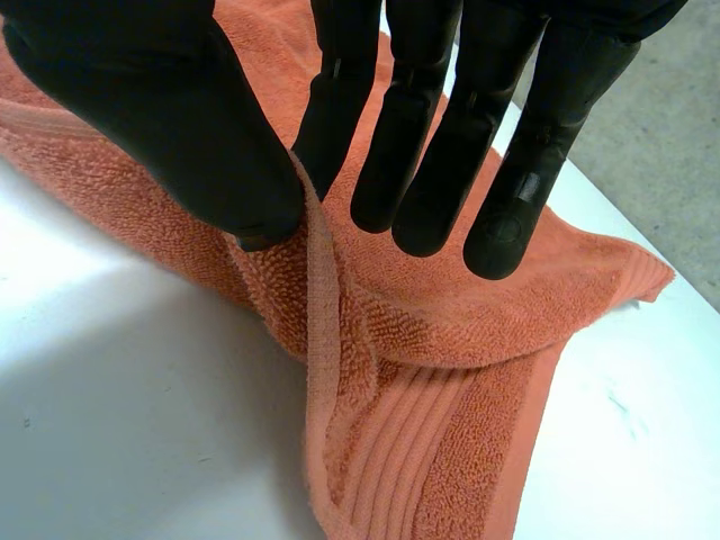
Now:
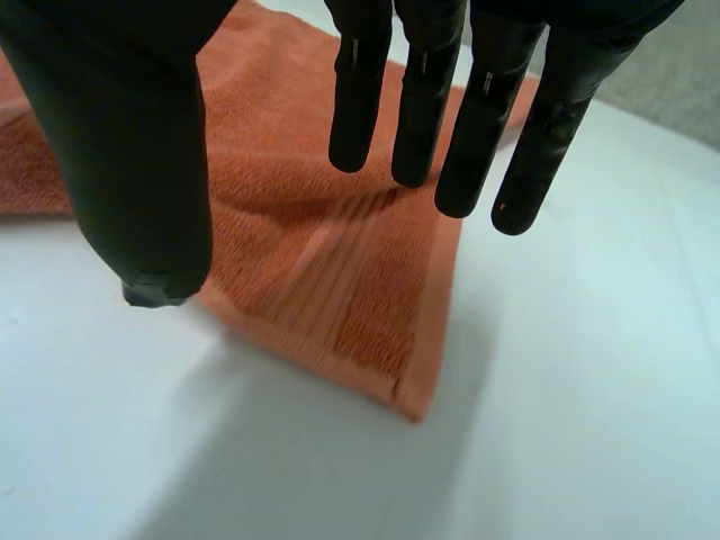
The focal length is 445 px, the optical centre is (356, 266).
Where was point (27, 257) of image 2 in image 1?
[73, 319]
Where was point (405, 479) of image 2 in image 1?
out of view
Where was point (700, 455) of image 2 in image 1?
out of view
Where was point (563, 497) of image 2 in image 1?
out of view
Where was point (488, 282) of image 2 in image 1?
[552, 511]
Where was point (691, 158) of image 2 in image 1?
out of view
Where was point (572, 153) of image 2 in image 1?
[654, 343]
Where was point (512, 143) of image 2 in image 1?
[602, 312]
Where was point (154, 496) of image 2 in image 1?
out of view
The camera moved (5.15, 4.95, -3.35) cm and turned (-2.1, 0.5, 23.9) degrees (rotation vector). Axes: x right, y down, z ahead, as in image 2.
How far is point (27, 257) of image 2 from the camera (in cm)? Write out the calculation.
Same point in image 1: (73, 319)
Lens distortion: small
Without the rotation = (73, 319) rotated by (2.1, -0.5, -23.9) degrees = (112, 414)
Parallax in y = 414 − 257 = 157 px
Pixels from centre = 414 − 266 = 148 px
Depth = (focal length × move down − pixels from centre × move ahead) ÷ parallax = (445 × 4.95 − 148 × (-3.35)) ÷ 157 = (2202.75 − (-495.8)) ÷ 157 = 2698.55 ÷ 157 = 17.2 cm
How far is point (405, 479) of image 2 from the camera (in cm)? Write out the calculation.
Same point in image 1: out of view, so can't triangulate
Estimated depth ≈ 14.6 cm
